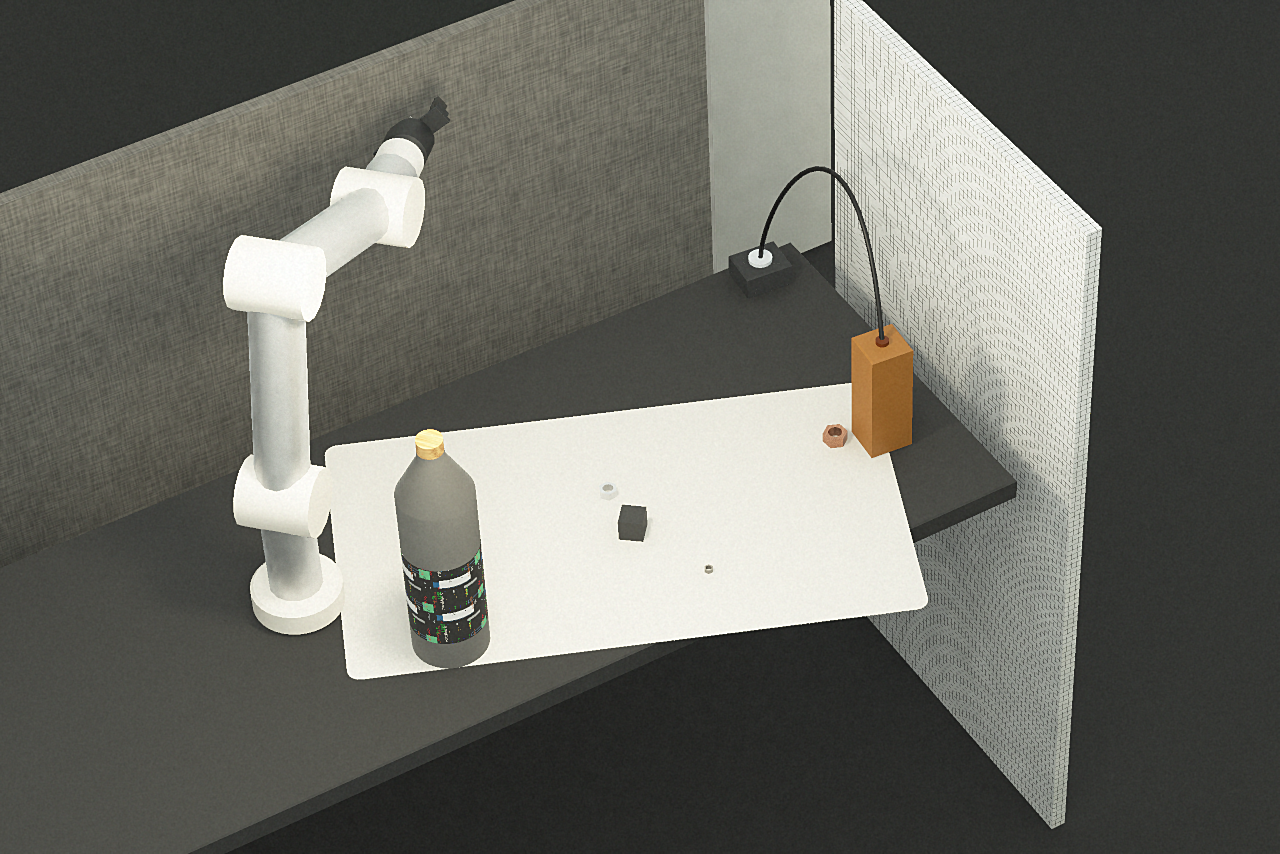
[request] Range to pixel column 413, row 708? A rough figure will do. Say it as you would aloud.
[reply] four hundred one centimetres
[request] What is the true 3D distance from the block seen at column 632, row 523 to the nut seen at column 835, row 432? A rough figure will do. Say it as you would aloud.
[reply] twenty-nine centimetres
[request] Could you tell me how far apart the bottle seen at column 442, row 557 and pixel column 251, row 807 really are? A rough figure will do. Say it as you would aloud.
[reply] thirty-four centimetres
